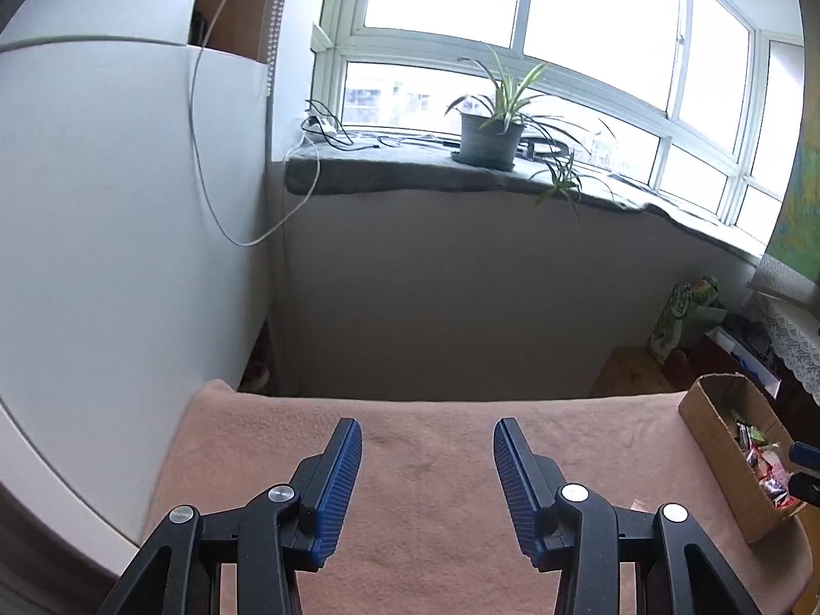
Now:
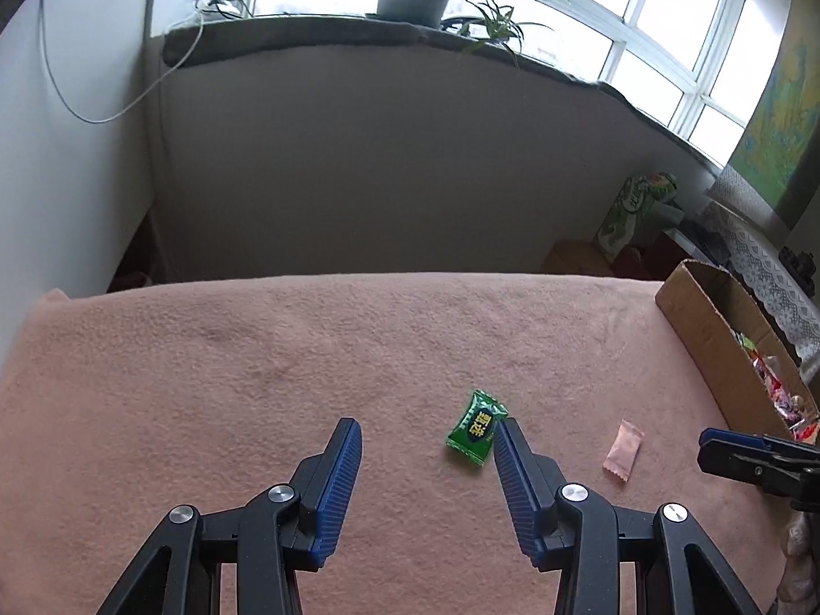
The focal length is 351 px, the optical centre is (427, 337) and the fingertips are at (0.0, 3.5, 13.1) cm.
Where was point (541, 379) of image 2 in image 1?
[582, 473]
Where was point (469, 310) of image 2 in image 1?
[539, 429]
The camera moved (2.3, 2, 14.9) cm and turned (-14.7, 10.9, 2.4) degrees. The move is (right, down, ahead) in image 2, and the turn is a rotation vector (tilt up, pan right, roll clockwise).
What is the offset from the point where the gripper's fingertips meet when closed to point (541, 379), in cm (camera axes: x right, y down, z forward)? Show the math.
In image 1: (582, 473)
Lens distortion: too large to triangulate
Depth by eye ≈ 23.6 cm
Right of the camera ≈ 8.0 cm
Down from the camera ≈ 3.0 cm
Offset = (right, down, depth) - fingertips = (8.0, 3.0, 23.6) - (0.0, 3.5, 13.1) = (8.0, -0.5, 10.5) cm
Is that point where the fingertips would close? no
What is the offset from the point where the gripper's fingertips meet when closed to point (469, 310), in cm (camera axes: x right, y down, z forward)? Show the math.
In image 1: (539, 429)
Lens distortion: too large to triangulate
Depth by eye ≈ 26.3 cm
Right of the camera = (x - centre x) × depth / focal length = (469 - 427) × 26.3 / 351 = 3.1 cm
Down from the camera = (y - centre y) × depth / focal length = (310 - 337) × 26.3 / 351 = -2.0 cm
Offset = (right, down, depth) - fingertips = (3.1, -2.0, 26.3) - (0.0, 3.5, 13.1) = (3.1, -5.5, 13.2) cm
Is that point where the fingertips would close? no
